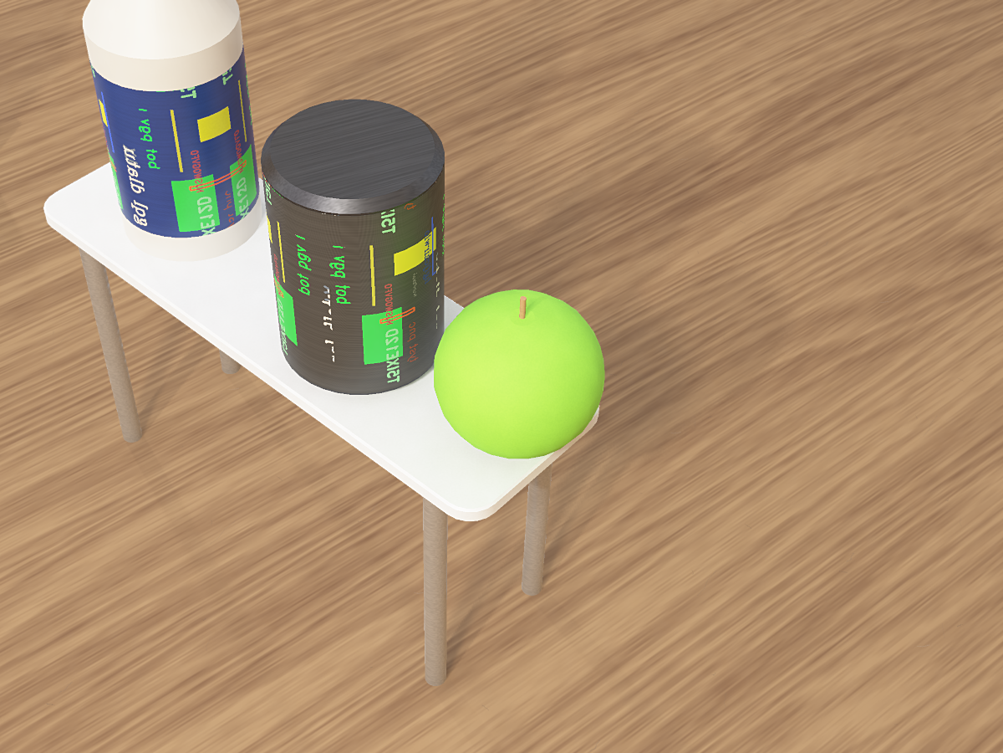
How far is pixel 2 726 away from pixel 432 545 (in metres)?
0.237

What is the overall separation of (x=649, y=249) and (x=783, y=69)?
244mm

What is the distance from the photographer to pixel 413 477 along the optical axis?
1.990ft

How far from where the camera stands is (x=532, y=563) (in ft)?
2.423

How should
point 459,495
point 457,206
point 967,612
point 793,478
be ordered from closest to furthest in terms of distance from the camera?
1. point 459,495
2. point 967,612
3. point 793,478
4. point 457,206

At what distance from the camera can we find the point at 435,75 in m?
1.084

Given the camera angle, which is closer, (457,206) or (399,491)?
(399,491)

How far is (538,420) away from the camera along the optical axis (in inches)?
22.63

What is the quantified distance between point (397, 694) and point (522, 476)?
6.60 inches

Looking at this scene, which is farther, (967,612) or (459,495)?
(967,612)

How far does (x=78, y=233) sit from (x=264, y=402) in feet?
0.584

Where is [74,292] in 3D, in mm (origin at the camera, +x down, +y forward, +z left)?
(-53, 908, 268)

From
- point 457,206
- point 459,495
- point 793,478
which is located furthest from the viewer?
point 457,206

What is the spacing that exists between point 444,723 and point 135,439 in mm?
253

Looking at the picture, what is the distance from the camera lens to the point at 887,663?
73.6 centimetres

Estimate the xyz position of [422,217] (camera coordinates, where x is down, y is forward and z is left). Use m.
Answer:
(-0.064, 0.578, 0.032)

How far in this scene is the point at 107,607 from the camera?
0.745 meters

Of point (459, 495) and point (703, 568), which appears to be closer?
point (459, 495)

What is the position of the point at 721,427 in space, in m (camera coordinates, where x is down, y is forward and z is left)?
(0.030, 0.845, -0.129)

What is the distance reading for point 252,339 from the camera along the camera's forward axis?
66.0 centimetres

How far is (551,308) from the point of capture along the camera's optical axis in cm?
58.7

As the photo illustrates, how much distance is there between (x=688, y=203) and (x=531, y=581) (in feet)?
1.134

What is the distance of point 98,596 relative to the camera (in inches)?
29.50
